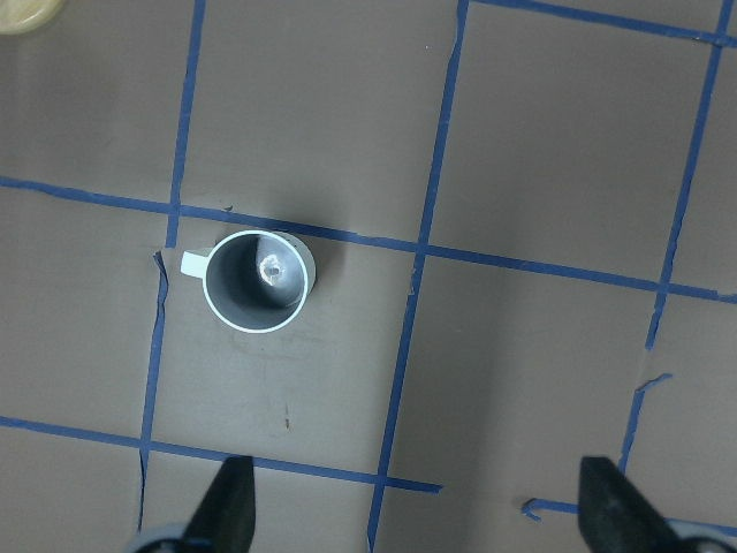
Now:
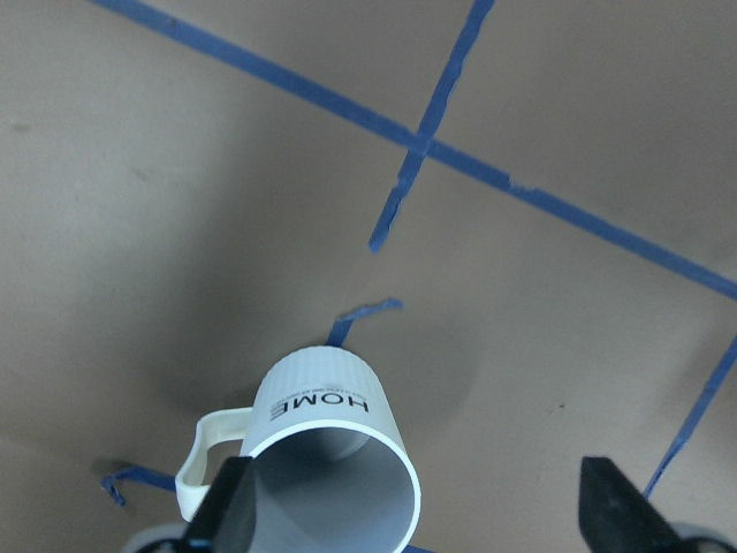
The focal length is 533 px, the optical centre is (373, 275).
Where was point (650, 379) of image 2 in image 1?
out of view
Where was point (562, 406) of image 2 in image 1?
out of view
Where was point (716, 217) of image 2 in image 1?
out of view
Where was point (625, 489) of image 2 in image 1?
on the gripper
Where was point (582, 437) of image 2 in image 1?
out of view
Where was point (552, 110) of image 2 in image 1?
out of view
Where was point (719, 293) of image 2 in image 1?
out of view
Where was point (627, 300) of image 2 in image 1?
out of view
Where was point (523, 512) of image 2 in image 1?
out of view
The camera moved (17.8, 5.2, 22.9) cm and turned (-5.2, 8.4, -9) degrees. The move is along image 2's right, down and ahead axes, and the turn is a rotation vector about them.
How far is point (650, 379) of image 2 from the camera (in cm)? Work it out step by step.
Same point in image 1: out of view, so can't triangulate
Depth ≈ 37.8 cm
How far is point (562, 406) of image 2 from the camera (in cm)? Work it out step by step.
Same point in image 1: out of view, so can't triangulate
Depth ≈ 37.4 cm
